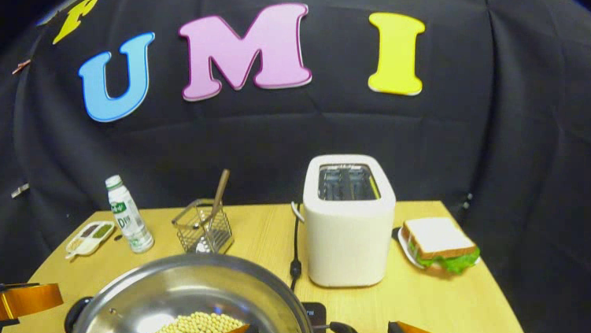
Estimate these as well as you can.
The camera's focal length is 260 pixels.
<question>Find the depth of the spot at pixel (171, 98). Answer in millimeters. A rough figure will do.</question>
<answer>682</answer>
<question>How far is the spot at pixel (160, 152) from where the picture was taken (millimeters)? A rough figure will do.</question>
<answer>747</answer>
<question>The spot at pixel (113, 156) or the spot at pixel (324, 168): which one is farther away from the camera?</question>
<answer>spot at pixel (113, 156)</answer>
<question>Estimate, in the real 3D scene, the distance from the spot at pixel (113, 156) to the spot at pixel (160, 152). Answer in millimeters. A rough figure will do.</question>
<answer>214</answer>
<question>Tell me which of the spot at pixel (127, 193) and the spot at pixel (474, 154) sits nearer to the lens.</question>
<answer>spot at pixel (127, 193)</answer>
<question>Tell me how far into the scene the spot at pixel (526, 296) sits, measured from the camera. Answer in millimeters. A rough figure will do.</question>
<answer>424</answer>
